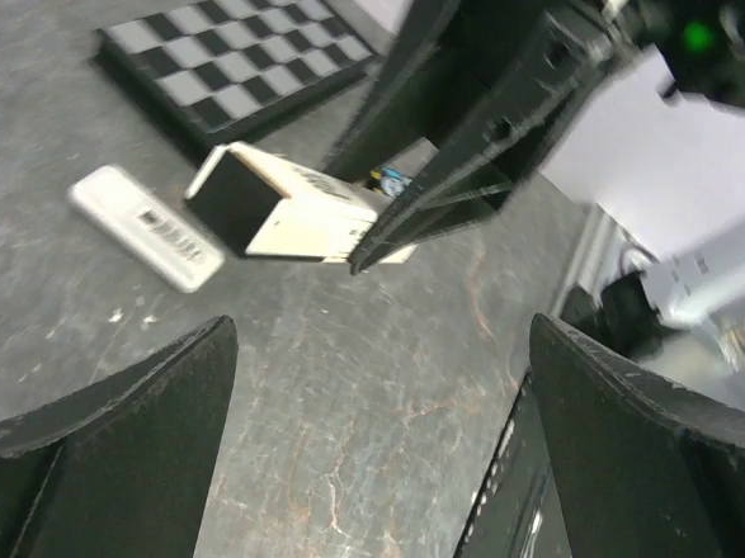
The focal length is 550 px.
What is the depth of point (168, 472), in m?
0.100
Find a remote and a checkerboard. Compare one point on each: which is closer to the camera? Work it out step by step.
Remote: at (112, 199), depth ≈ 45.8 cm
Checkerboard: at (239, 57), depth ≈ 58.9 cm
Comparison: 45.8 < 58.9
Closer: remote
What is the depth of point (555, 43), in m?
0.179
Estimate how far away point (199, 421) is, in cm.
11.7
